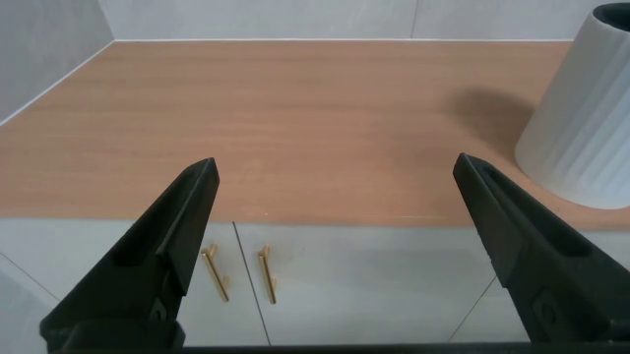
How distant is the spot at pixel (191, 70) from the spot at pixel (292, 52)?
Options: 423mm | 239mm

239mm

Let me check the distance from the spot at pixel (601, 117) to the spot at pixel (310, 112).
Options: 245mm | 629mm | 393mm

393mm

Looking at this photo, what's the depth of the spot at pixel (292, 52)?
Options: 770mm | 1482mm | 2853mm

770mm

